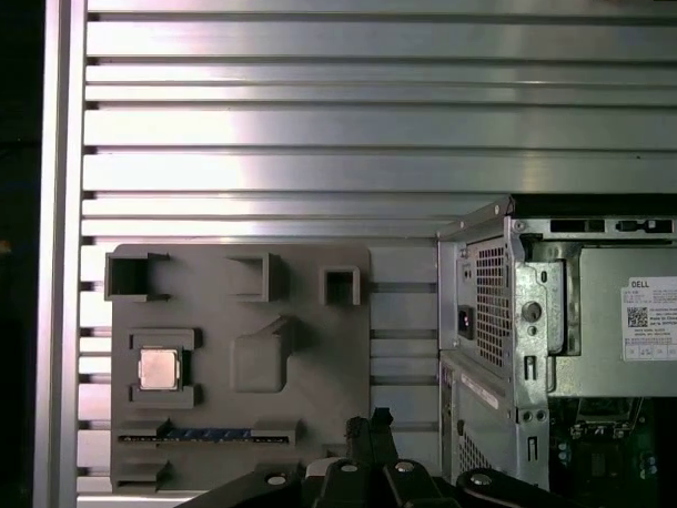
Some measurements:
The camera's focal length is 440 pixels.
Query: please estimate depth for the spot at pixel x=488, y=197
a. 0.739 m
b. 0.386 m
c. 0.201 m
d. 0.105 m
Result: b
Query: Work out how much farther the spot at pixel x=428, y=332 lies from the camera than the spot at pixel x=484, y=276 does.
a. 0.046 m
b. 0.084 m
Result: b
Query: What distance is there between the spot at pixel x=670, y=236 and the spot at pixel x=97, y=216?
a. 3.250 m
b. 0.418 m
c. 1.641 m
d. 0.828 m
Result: b
